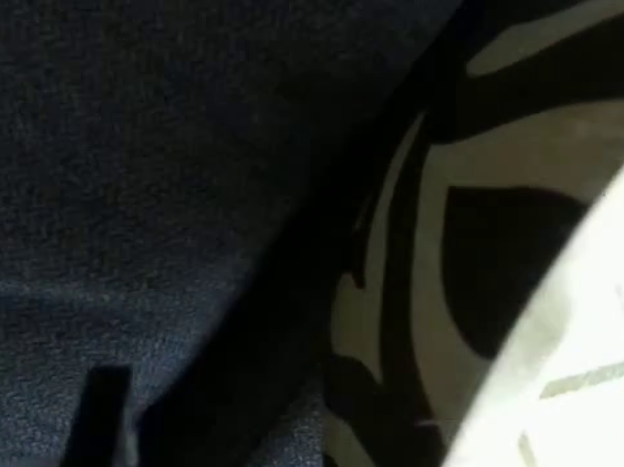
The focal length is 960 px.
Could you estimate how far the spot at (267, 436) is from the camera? approx. 355 mm
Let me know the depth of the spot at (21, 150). approx. 280 mm
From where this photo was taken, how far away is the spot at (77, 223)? approx. 290 mm
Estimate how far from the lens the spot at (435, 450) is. approx. 164 mm
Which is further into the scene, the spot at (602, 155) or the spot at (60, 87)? the spot at (60, 87)
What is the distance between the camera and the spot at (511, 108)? approx. 207 mm
